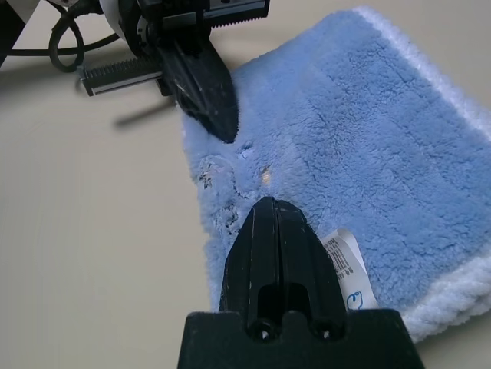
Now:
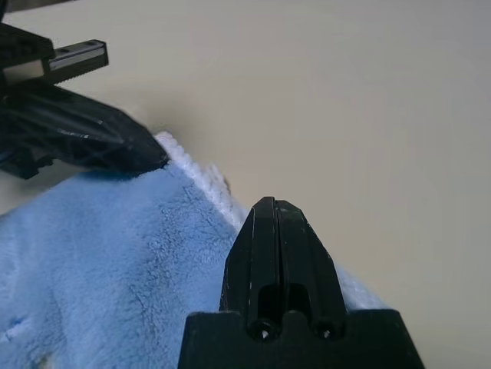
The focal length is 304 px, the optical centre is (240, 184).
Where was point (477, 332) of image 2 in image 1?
out of view
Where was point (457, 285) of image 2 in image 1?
out of view
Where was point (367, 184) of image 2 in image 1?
out of view
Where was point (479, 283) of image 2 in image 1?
out of view
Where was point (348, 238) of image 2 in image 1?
out of view
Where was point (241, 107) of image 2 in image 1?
[411, 32]
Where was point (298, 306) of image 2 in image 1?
on the gripper
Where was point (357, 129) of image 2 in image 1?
out of view
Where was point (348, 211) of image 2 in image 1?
out of view
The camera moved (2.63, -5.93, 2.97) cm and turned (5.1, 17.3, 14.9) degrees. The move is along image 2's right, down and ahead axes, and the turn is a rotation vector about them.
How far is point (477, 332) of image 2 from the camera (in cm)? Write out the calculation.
Same point in image 1: out of view, so can't triangulate
Depth by eye ≈ 12.8 cm
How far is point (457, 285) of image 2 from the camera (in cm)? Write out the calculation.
Same point in image 1: out of view, so can't triangulate
Depth by eye ≈ 14.3 cm
